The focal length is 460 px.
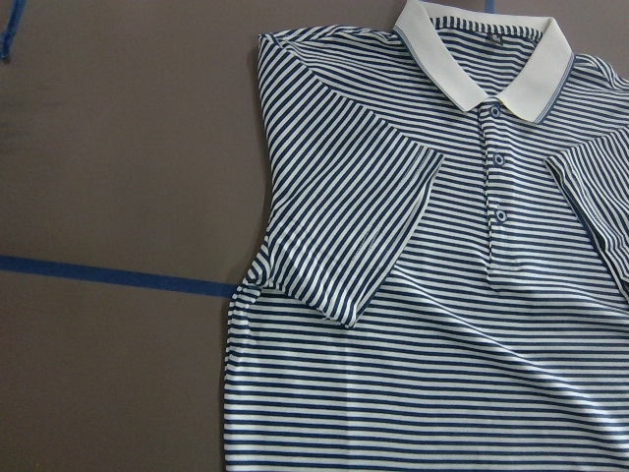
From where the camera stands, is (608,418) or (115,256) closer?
(115,256)

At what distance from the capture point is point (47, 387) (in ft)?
0.920

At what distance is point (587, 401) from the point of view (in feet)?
1.150

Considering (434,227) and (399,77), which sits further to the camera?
(399,77)

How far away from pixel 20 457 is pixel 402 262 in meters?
0.279

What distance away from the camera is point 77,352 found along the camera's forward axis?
0.289 m

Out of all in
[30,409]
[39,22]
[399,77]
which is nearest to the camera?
[30,409]

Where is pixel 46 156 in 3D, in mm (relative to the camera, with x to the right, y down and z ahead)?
(-187, -57, 317)

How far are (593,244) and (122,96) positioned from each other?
40.3 cm

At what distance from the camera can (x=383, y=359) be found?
32.8cm

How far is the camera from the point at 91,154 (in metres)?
0.325

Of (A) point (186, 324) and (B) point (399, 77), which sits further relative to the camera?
(B) point (399, 77)

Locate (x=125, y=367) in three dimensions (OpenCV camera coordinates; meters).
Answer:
(-0.121, 0.082, 0.293)

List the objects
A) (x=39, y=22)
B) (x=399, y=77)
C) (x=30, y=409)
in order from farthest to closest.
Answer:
(x=399, y=77) > (x=39, y=22) > (x=30, y=409)

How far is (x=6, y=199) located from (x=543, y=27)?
493 mm

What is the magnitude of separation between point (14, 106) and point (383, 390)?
32.9cm

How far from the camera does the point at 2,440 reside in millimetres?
268

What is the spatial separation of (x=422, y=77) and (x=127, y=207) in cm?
27.4

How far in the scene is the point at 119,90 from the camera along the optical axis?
1.123 feet

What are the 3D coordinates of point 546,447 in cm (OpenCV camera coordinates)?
(17.1, 15.5, 33.7)

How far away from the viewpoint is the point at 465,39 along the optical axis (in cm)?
43.0

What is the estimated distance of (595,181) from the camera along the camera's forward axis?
0.418m

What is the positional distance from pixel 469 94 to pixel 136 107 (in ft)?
0.925
